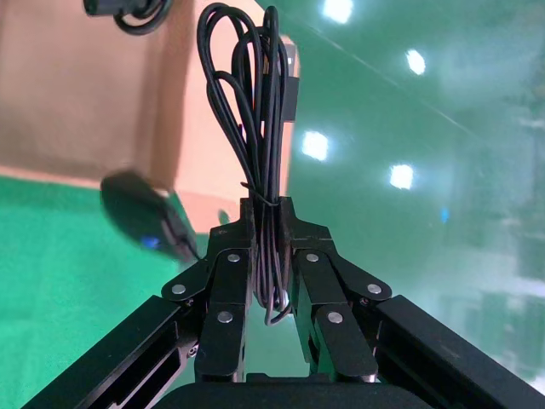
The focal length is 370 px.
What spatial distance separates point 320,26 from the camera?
23.55 inches

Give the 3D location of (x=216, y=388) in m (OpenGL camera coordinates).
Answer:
(-0.010, -0.032, -0.064)

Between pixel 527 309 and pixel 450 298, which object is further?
pixel 527 309

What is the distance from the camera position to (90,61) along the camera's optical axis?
1.238 ft

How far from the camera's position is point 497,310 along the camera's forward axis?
3.603 ft

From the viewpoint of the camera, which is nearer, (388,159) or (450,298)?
(388,159)

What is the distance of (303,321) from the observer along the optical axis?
102 mm

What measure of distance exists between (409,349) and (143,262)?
0.381m

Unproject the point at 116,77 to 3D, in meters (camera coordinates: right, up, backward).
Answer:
(-0.171, 0.138, -0.394)

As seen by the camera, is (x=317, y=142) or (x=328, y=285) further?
(x=317, y=142)

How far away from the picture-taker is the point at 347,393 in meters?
0.065

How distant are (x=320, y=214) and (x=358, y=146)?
14.9cm

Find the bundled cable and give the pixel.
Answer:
(257, 112)

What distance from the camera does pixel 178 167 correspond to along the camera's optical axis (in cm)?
39.0

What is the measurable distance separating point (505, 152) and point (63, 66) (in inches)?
44.40

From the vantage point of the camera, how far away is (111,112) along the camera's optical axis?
39.3cm

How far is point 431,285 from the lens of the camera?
85.4 cm

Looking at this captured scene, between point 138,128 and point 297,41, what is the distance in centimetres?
29.3
